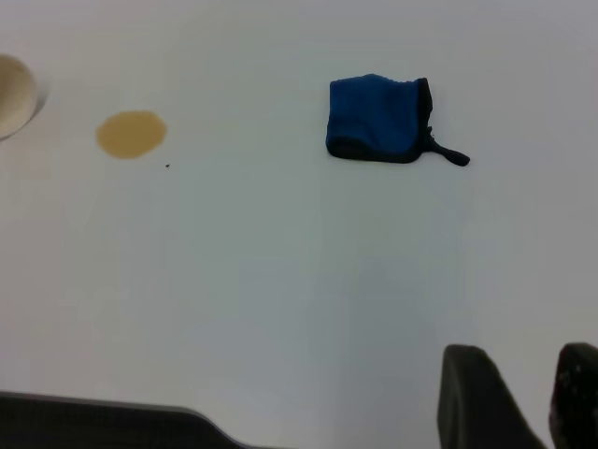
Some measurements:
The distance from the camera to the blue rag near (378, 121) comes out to 0.61 m.
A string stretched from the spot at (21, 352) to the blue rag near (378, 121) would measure 0.41 m.
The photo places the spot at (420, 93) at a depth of 0.62 m.
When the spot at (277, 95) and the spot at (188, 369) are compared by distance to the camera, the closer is the spot at (188, 369).
